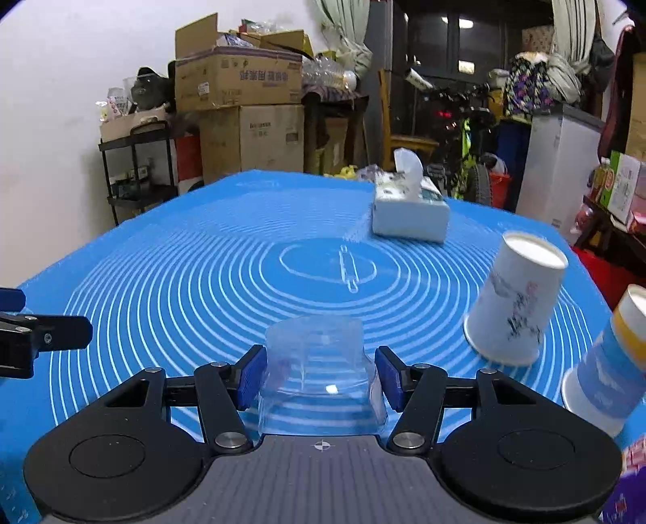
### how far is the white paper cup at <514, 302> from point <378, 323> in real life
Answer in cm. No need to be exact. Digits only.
10

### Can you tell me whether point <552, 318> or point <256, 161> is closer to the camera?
point <552, 318>

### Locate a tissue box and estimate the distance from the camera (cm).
<410, 213>, 33 centimetres

